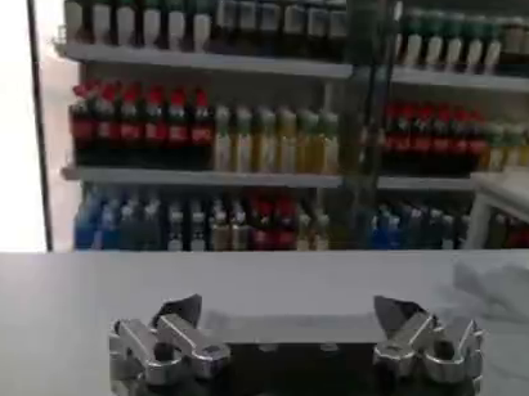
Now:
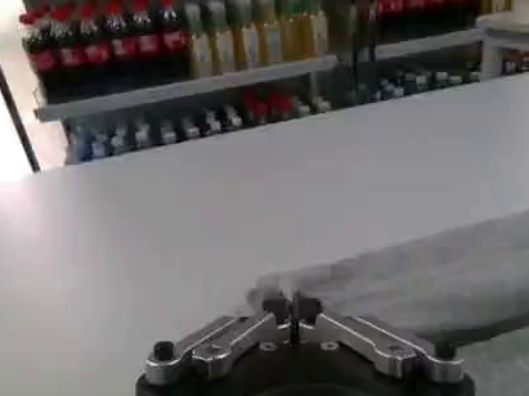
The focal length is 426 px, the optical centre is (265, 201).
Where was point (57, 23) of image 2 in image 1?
[102, 100]
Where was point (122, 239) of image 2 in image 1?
[108, 344]
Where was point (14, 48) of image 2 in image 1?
[59, 107]
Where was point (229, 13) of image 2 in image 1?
[254, 122]
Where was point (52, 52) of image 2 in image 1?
[91, 123]
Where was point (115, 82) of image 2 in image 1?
[139, 160]
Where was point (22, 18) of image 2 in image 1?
[75, 89]
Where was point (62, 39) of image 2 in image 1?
[103, 114]
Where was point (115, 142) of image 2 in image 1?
[125, 211]
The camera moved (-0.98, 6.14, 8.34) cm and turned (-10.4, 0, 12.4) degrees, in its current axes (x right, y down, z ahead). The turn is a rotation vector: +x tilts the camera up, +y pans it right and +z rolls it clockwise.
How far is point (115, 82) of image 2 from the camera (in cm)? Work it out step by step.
Match in image 1: (139, 160)
Lens distortion: small
Without the rotation = (139, 160) rotated by (10.4, 0, -12.4) degrees = (121, 110)
Disparity in y = 110 − 82 = 28 px
Pixels from centre = 110 − 201 = -91 px
Depth = (focal length × move down − pixels from centre × move ahead) / disparity = (426 × 6.14 − (-91) × 8.34) / 28 = (2615.64 − (-758.94)) / 28 = 3374.58 / 28 = 120.5 cm
